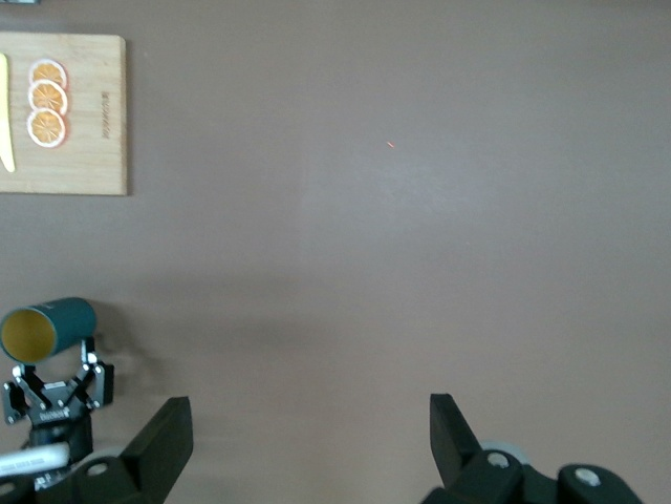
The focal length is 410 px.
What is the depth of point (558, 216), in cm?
63.6
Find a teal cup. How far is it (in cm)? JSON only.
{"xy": [36, 331], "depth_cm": 59.7}
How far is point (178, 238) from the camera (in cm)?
64.1
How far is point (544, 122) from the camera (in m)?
0.62
